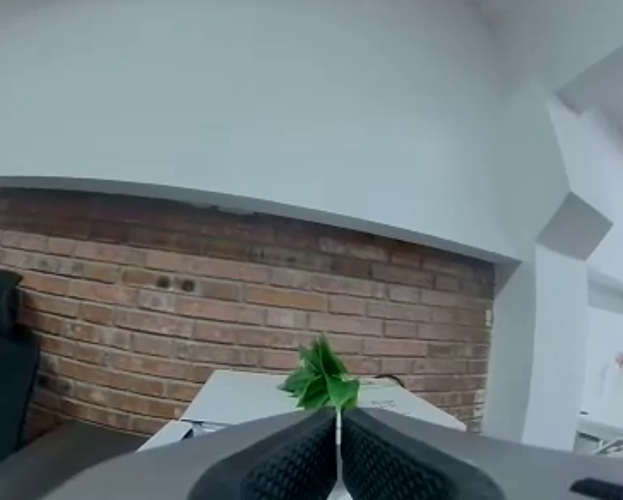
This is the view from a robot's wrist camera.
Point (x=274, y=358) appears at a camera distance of 68 cm.
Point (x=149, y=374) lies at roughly 60 cm from the camera.
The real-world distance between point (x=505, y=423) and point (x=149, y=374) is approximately 117 cm.
